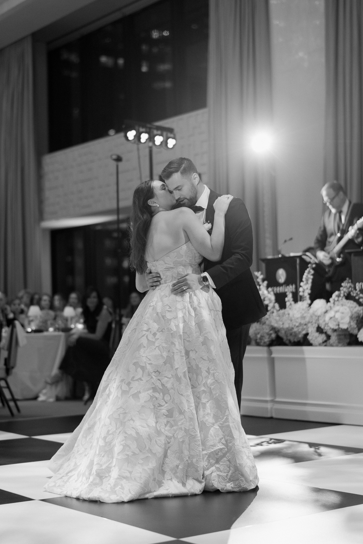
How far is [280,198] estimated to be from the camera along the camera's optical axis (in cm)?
845

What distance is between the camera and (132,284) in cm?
1195

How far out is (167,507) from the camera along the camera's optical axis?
2.92m

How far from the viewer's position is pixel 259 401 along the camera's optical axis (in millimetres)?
5836

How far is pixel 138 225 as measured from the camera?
3468 mm

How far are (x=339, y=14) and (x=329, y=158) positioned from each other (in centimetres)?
145

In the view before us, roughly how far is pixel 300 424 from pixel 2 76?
959cm

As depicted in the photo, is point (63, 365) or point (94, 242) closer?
point (63, 365)

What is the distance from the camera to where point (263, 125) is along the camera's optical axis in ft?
28.0

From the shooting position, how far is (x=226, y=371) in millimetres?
3375

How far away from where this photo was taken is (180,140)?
10.0m

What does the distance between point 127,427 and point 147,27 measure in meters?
9.30

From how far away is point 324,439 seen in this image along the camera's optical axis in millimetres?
4632

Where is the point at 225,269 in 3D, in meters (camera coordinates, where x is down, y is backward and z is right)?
(-0.01, -3.48, 0.20)

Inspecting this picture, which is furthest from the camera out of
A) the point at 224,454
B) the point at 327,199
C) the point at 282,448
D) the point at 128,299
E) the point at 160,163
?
the point at 128,299

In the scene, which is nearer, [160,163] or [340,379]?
[340,379]

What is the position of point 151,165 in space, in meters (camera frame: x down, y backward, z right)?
(-1.19, -8.62, -0.34)

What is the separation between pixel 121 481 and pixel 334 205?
179 inches

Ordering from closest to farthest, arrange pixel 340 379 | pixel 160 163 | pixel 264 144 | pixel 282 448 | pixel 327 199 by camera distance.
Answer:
pixel 282 448 → pixel 340 379 → pixel 327 199 → pixel 264 144 → pixel 160 163

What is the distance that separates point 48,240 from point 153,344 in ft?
32.6

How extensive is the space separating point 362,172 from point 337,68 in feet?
3.75

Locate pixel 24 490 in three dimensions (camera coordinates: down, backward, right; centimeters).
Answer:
(93, -330, -67)

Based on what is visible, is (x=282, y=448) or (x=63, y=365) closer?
(x=282, y=448)
